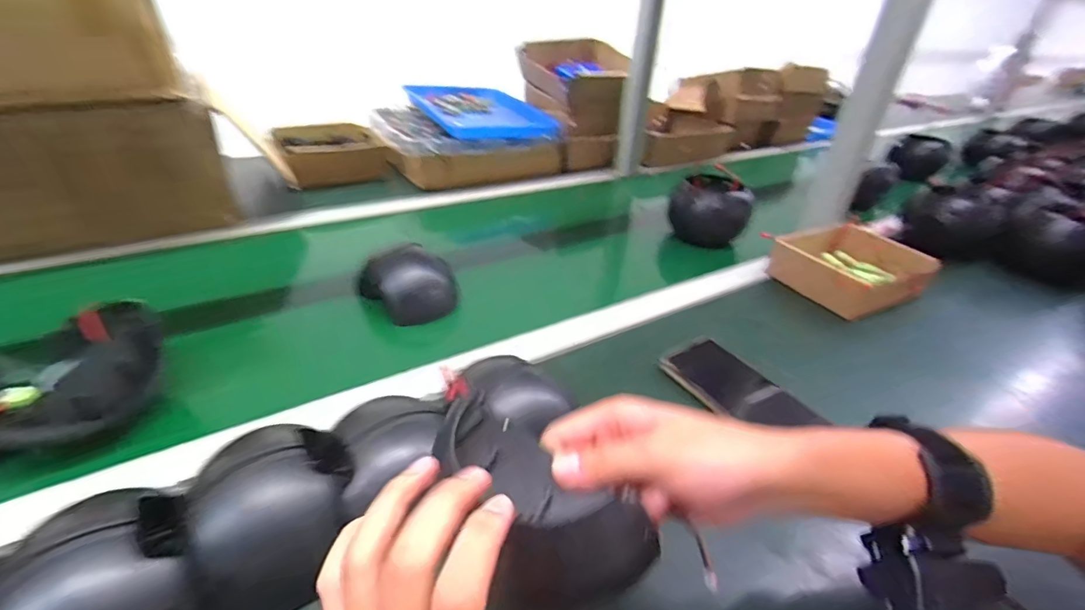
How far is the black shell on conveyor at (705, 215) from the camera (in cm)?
78.5
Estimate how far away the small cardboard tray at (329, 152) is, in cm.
93.3
